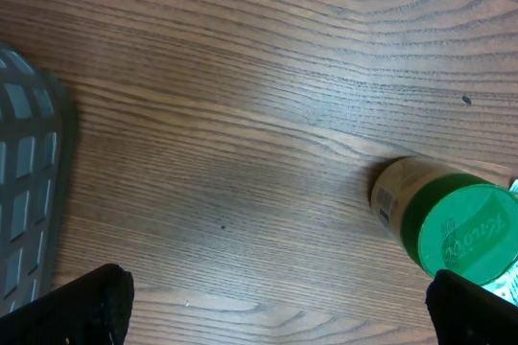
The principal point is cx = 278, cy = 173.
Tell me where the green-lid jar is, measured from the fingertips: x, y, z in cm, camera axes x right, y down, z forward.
(10.1, -0.9, 8.0)
